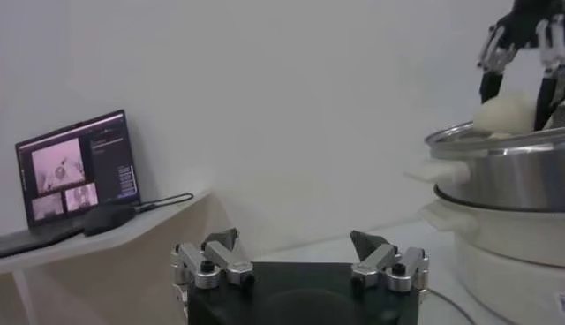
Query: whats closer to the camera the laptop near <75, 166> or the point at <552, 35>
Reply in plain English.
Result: Comparing how far the laptop near <75, 166> and the point at <552, 35> are from the camera, the nearer is the point at <552, 35>.
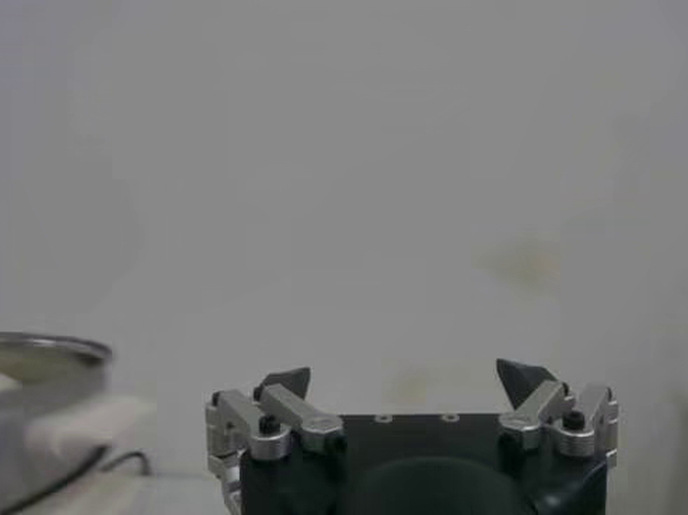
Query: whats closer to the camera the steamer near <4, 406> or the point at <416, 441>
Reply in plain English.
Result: Comparing how far the steamer near <4, 406> and the point at <416, 441> are from the camera, the nearer is the point at <416, 441>.
